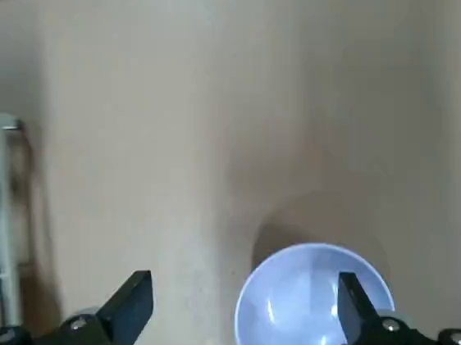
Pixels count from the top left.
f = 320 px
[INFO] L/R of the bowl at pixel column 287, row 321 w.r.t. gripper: Right
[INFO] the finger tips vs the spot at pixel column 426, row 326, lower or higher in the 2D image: Higher
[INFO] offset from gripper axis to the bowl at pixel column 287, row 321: 28 mm right and 107 mm down
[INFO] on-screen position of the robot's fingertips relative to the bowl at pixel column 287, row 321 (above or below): Above
